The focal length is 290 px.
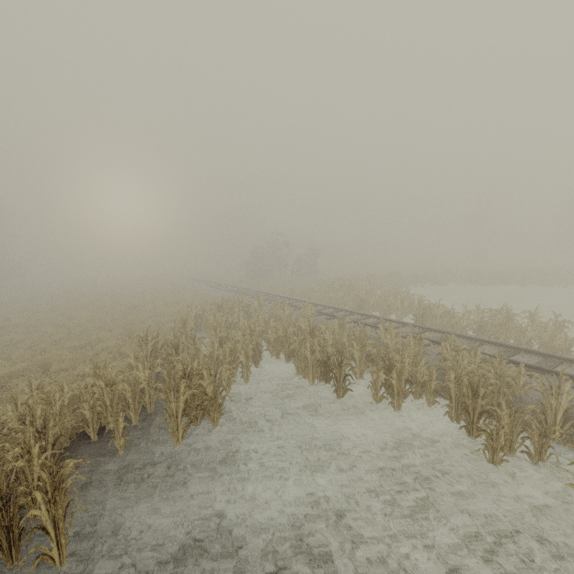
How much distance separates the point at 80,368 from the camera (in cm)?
1165

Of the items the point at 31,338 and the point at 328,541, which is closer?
the point at 328,541

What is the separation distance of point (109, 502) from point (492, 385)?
9930 millimetres

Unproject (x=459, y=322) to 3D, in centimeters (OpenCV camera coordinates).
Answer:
(894, 185, 1528)

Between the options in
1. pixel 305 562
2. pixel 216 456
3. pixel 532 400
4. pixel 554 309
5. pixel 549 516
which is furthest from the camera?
pixel 554 309

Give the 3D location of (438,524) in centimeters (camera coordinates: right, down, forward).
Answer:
(275, 433, 540)

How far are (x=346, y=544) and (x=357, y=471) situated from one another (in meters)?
1.74

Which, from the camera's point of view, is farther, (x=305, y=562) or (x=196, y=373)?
(x=196, y=373)

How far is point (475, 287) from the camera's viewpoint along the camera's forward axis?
32.7 meters

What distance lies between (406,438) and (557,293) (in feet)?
100

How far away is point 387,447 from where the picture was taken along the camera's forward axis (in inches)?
294

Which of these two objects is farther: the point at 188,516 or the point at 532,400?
the point at 532,400

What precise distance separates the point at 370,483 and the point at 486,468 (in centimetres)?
275

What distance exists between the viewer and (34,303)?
30.9 m

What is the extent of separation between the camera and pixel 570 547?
4952 mm

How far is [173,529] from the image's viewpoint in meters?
5.40

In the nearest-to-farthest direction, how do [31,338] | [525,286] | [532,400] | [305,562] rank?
[305,562]
[532,400]
[31,338]
[525,286]

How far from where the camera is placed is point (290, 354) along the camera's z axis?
12.6 metres

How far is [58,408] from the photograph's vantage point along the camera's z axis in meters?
7.80

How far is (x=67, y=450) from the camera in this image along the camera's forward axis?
24.9 ft
